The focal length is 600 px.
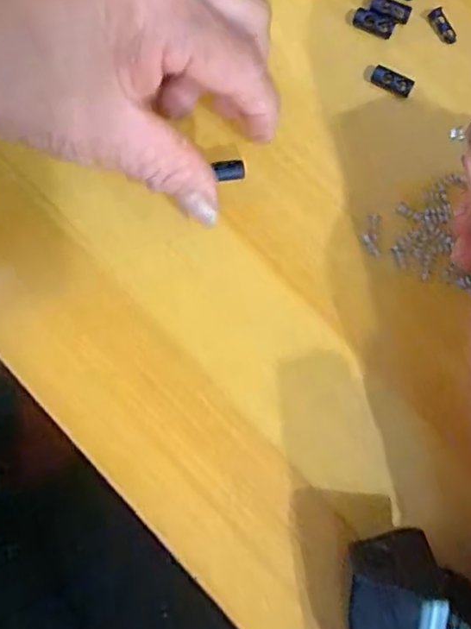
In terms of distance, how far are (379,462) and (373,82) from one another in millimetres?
155

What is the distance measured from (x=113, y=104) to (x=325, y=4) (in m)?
0.12

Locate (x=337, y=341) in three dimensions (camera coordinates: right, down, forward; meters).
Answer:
(0.042, 0.009, 0.252)

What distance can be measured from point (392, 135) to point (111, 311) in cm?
13.7

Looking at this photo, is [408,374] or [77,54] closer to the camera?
[77,54]

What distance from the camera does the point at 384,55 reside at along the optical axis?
0.789 feet

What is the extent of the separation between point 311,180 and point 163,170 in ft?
0.22

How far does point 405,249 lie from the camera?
24.3cm

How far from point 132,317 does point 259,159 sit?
0.269 ft

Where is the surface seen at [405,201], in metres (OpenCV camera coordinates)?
(0.070, -0.047, 0.241)

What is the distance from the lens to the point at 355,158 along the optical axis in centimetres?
24.5

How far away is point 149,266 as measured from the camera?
259 mm

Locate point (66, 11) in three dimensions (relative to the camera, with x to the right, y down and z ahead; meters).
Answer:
(-0.048, -0.085, 0.163)

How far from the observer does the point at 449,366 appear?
244 millimetres

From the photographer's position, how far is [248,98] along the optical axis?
20.6cm

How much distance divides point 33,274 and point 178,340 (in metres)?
0.06

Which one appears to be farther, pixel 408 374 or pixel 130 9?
pixel 408 374

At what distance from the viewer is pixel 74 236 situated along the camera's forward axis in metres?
0.26

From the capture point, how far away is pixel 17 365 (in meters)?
0.27

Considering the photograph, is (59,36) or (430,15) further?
(430,15)

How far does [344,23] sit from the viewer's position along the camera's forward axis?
0.24m
